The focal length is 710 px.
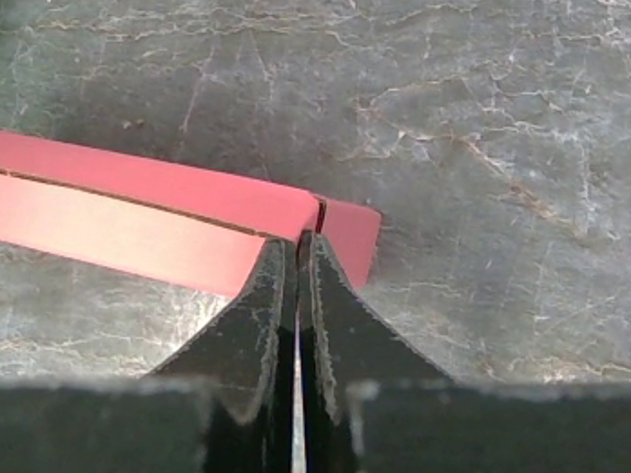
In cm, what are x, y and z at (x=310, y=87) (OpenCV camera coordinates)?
(-0.2, -5.2, 24.3)

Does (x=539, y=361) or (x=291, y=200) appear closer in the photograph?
(x=291, y=200)

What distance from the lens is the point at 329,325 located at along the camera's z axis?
98 millimetres

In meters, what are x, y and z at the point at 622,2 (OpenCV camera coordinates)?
(0.099, -0.075, 0.222)

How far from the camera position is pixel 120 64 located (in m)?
0.259

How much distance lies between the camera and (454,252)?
22.9cm

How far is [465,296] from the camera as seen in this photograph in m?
0.227

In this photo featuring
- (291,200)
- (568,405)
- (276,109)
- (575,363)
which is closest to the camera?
(568,405)

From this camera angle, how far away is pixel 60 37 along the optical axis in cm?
26.5

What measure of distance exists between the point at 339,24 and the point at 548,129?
0.079 meters

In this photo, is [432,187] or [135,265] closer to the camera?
[135,265]

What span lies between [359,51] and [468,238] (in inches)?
2.88

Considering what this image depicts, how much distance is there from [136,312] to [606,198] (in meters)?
0.160

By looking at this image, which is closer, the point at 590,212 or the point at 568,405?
the point at 568,405

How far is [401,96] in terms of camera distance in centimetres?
23.6

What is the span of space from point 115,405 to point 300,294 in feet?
0.263

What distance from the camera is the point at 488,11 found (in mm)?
231

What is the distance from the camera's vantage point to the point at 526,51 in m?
0.228

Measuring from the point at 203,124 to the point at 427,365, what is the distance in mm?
182

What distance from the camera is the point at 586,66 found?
0.223 meters

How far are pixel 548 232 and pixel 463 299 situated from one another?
3.4cm

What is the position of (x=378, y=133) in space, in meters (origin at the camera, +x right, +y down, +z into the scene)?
(0.021, -0.035, 0.237)

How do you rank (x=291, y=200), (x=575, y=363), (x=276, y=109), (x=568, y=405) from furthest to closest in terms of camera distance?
(x=276, y=109) → (x=575, y=363) → (x=291, y=200) → (x=568, y=405)
